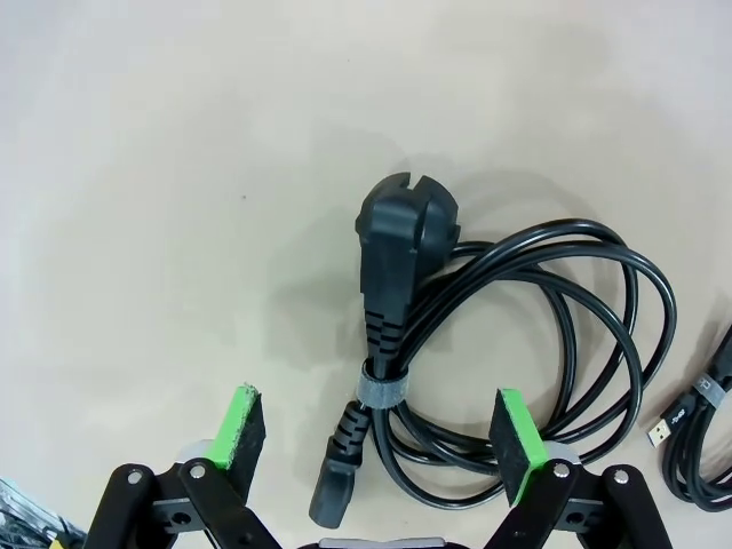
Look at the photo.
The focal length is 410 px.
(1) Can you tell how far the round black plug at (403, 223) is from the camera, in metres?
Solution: Approximately 0.118 metres
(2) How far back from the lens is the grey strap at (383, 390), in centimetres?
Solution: Approximately 15.5 centimetres
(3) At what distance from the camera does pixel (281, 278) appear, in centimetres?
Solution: Approximately 17.0 centimetres
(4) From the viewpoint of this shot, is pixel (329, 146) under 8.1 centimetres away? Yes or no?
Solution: No
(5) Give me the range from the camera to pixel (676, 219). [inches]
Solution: Approximately 6.3 inches
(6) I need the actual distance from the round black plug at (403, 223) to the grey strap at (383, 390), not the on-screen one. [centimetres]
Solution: Approximately 6.9 centimetres
